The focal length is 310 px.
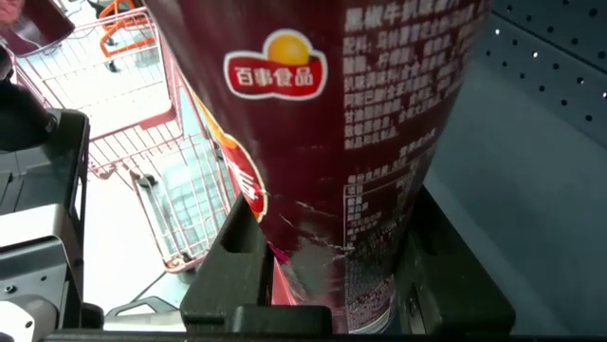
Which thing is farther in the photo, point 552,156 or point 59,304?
point 59,304

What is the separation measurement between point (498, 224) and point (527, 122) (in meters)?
0.121

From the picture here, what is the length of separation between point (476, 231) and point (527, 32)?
21.8 cm

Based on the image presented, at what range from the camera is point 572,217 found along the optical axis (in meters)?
0.225

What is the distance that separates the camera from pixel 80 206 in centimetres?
47.6

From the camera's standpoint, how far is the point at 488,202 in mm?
235

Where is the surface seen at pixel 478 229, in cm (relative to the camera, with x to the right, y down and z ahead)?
(12.1, 4.1, 22.2)

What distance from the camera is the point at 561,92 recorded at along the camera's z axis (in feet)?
0.950

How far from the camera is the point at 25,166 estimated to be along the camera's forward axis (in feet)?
1.510

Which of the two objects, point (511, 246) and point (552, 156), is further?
point (552, 156)

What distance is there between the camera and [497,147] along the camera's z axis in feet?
0.878

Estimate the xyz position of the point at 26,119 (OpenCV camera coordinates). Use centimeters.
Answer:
(-40.5, -7.6, 45.5)

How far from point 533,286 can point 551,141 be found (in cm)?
13.9

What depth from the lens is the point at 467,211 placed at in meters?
0.231

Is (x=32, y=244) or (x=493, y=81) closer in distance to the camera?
(x=493, y=81)

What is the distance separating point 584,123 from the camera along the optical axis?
0.276 meters

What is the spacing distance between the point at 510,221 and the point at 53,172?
567 mm
